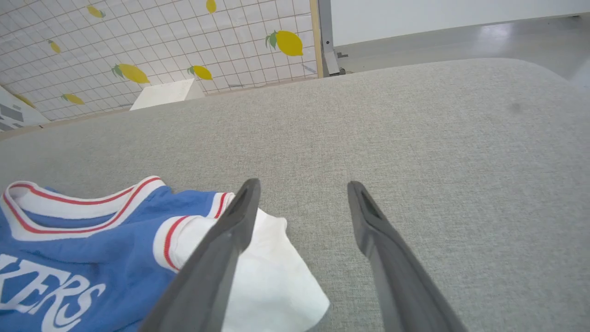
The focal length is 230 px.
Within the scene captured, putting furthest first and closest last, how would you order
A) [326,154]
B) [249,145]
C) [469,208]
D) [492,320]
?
[249,145]
[326,154]
[469,208]
[492,320]

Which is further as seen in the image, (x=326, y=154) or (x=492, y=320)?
(x=326, y=154)

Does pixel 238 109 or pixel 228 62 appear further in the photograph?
pixel 228 62

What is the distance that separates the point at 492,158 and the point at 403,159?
3.16 inches

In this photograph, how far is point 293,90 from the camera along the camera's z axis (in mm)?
339

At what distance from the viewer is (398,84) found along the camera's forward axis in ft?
0.989

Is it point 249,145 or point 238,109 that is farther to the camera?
point 238,109

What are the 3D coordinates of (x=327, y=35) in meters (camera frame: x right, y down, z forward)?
(0.126, -0.509, 0.894)

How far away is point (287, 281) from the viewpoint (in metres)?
0.138

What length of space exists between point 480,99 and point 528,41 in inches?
40.45

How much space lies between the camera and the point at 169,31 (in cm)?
72.0

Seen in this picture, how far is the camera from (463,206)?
183 millimetres

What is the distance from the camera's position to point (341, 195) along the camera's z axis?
0.670 ft

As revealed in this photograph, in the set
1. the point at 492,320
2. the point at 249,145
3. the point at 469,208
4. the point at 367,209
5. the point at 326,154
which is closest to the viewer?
the point at 367,209

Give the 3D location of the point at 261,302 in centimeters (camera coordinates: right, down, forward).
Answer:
(-2.0, 8.2, 13.3)

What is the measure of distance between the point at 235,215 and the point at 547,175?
263 mm

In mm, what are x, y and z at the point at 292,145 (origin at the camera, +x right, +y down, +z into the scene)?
(-3, -22, 255)

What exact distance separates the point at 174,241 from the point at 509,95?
1.216 ft

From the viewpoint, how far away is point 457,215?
180 mm

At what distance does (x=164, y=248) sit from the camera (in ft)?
0.490

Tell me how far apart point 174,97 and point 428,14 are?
0.993m

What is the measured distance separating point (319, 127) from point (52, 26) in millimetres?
1006

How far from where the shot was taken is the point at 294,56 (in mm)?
792
